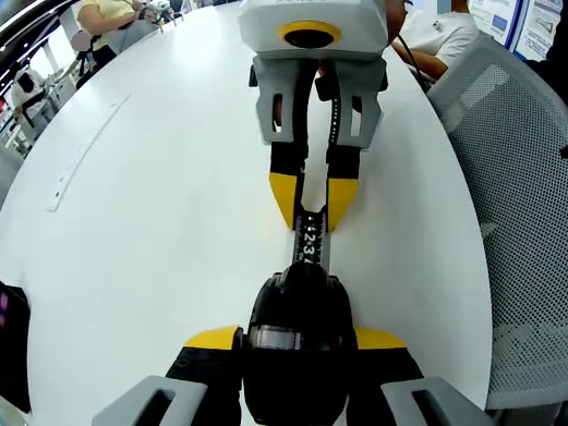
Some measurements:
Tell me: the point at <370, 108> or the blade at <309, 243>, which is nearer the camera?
point at <370, 108>
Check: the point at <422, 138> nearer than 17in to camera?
Yep
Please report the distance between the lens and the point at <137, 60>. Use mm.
568
